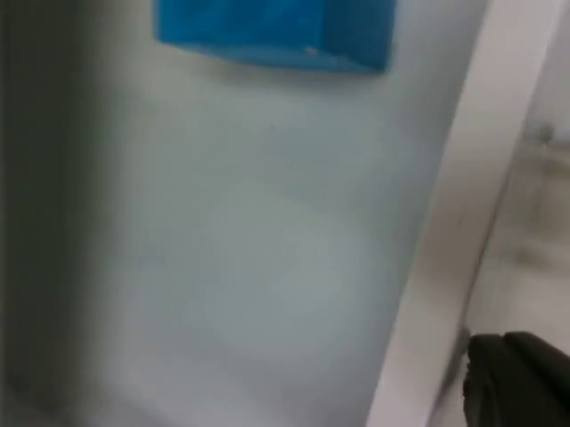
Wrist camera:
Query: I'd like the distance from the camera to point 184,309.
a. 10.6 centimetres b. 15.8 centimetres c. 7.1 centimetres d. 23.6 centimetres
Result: d. 23.6 centimetres
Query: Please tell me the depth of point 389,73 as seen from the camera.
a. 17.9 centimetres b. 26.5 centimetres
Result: a. 17.9 centimetres
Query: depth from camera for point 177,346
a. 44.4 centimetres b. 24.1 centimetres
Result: b. 24.1 centimetres
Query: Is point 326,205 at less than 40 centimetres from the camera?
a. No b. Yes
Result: b. Yes
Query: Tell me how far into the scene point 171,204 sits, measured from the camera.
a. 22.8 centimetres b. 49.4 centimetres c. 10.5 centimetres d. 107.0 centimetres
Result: a. 22.8 centimetres
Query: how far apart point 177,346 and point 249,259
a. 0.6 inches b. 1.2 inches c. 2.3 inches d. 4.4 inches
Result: c. 2.3 inches
